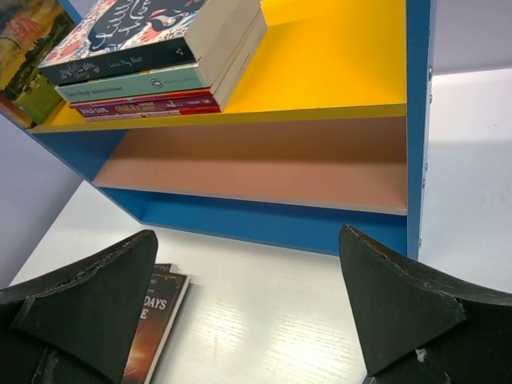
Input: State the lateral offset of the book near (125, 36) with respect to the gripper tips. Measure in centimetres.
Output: Maybe 10.7 cm to the left.
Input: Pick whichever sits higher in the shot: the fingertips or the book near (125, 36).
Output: The book near (125, 36) is higher in the shot.
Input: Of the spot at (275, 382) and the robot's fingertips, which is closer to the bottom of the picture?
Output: The spot at (275, 382) is nearer the bottom of the picture than the robot's fingertips.
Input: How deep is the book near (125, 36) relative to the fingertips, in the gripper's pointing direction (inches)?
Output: 7.7 in along the approach axis.
